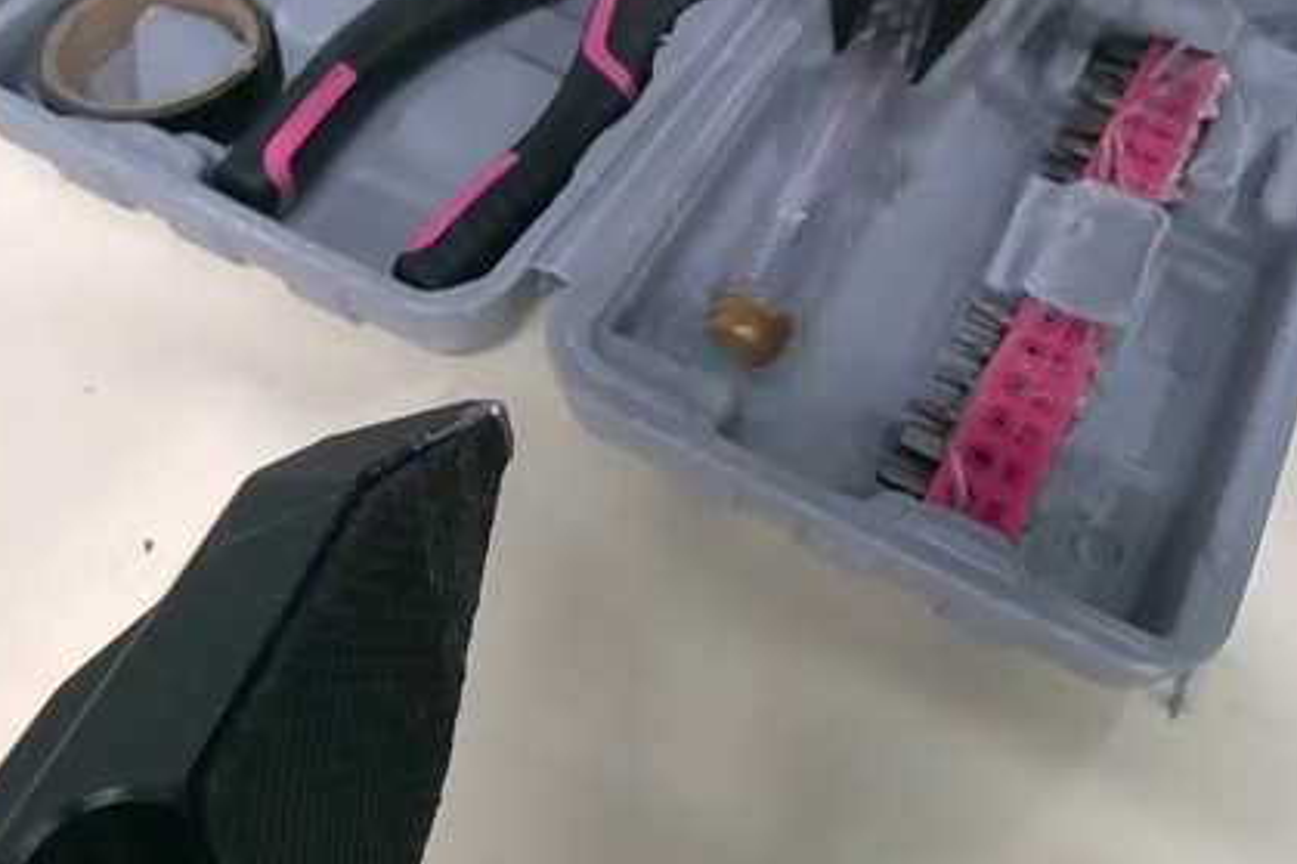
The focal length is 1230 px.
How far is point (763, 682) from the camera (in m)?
0.191
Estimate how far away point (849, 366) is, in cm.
21.9
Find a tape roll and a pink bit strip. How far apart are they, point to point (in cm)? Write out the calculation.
Tape roll: at (91, 29), depth ≈ 23.4 cm
Pink bit strip: at (481, 184), depth ≈ 21.7 cm
Offset in the image plane ≈ 8.7 cm
Depth offset = 23.4 - 21.7 = 1.7 cm
Distance = sqrt(offset in the image plane^2 + depth offset^2) = sqrt(8.7^2 + 1.7^2) = 8.9 cm
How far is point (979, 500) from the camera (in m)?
0.195
